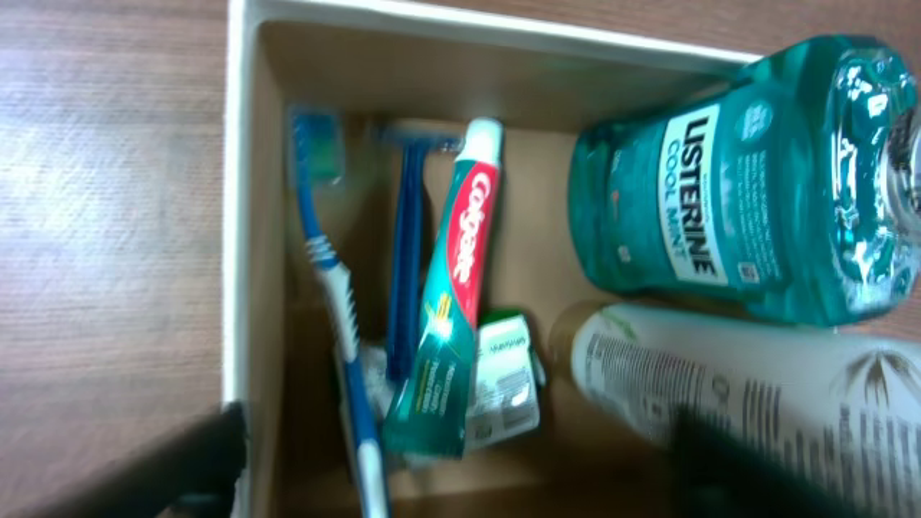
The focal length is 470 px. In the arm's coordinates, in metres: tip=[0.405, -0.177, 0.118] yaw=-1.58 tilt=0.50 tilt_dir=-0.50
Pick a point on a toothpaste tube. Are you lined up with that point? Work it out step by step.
Toothpaste tube: pixel (423, 423)
Going straight down, the gripper lands at: (396, 335)
Offset right in the image ≈ 0.008 m
Offset up in the image ≈ -0.032 m
Image right, in the arm's axes = (cos(yaw), sin(yaw)) = (cos(-1.58), sin(-1.58)) = (-0.009, -1.000)
Image up, in the arm's axes = (-sin(yaw), cos(yaw)) = (1.000, -0.009)
Move = offset right × image right + offset up × image up = 0.008 × (-0.009, -1.000) + (-0.032) × (1.000, -0.009) = (-0.032, -0.008) m
New position = tip + move = (0.405, -0.177) + (-0.032, -0.008) = (0.373, -0.185) m
Length of the move = √((-0.032)² + (-0.008)²) = 0.033 m
Lined up (within 0.02 m)? 0.033 ≥ 0.02, so no
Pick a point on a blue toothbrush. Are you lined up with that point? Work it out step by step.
Blue toothbrush: pixel (350, 364)
Going straight down, the gripper lands at: (396, 335)
Offset right in the image ≈ -0.020 m
Offset up in the image ≈ -0.009 m
Image right, in the arm's axes = (cos(yaw), sin(yaw)) = (cos(-1.58), sin(-1.58)) = (-0.009, -1.000)
Image up, in the arm's axes = (-sin(yaw), cos(yaw)) = (1.000, -0.009)
Move = offset right × image right + offset up × image up = -0.020 × (-0.009, -1.000) + (-0.009) × (1.000, -0.009) = (-0.009, 0.020) m
New position = tip + move = (0.405, -0.177) + (-0.009, 0.020) = (0.396, -0.157) m
Length of the move = √((-0.009)² + 0.020²) = 0.022 m
Lined up (within 0.02 m)? 0.022 ≥ 0.02, so no
